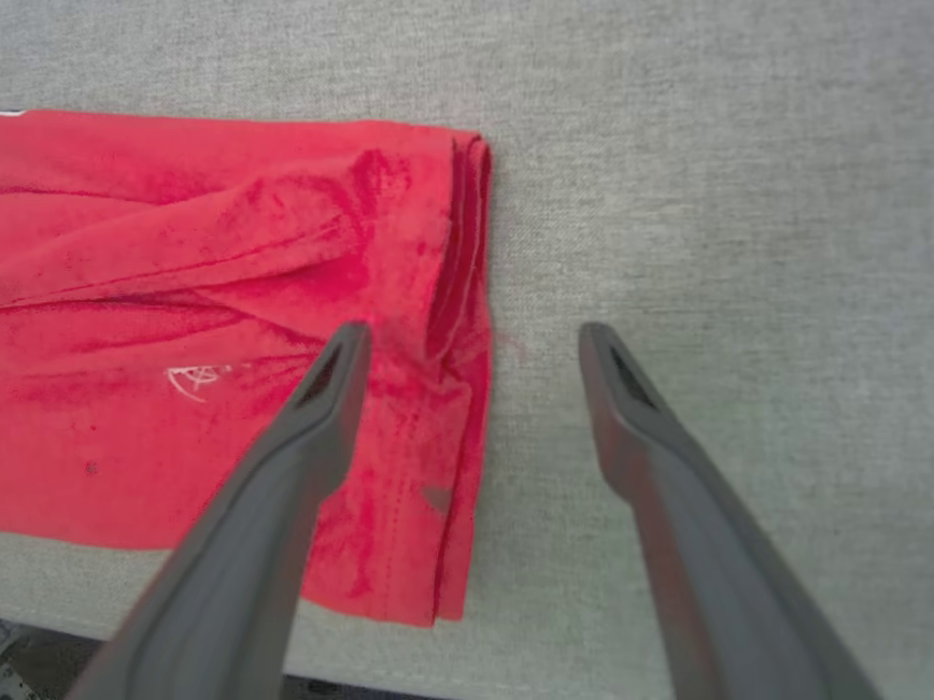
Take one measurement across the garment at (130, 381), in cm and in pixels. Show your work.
Real size ≈ 13.4 cm
Endpoints: (125, 548), (140, 118)
Size in pixels = sqrt((140 - 125)^2 + (548 - 118)^2) = 430 px
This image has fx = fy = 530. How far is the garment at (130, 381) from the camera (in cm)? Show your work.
Distance = focal length * real size / size in pixels = 530 * 13.4 / 430 = 16.5 cm
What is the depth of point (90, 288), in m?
0.152
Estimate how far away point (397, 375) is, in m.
0.137
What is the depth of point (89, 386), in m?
0.162
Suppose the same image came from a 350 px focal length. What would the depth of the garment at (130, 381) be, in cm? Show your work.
Distance = focal length * real size / size in pixels = 350 * 13.4 / 430 = 10.9 cm
